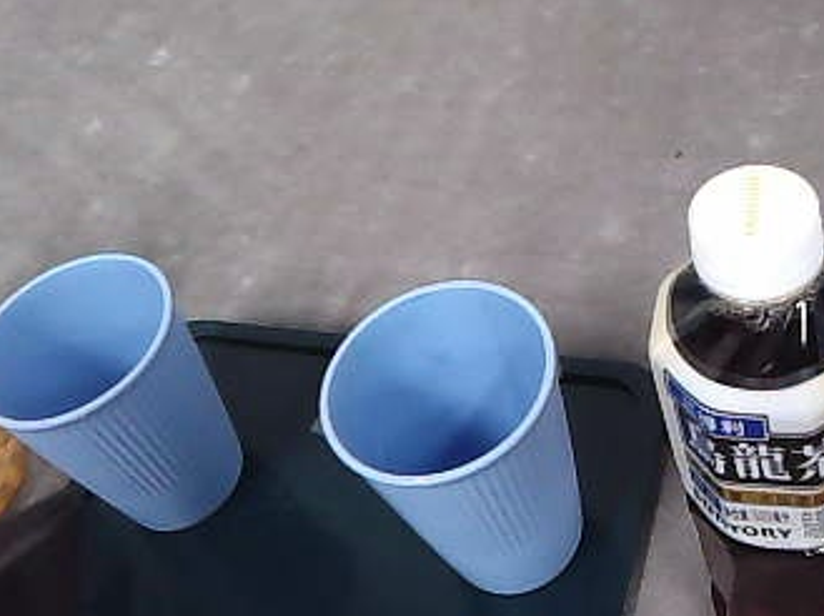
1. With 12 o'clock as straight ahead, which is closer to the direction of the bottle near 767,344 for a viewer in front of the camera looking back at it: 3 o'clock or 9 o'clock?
9 o'clock
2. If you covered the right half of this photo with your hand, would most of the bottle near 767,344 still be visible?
No
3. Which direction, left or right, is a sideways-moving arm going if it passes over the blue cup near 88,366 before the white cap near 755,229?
Right
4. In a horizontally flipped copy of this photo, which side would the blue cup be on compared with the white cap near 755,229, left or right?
Right
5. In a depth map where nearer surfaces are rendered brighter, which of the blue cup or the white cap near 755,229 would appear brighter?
The white cap
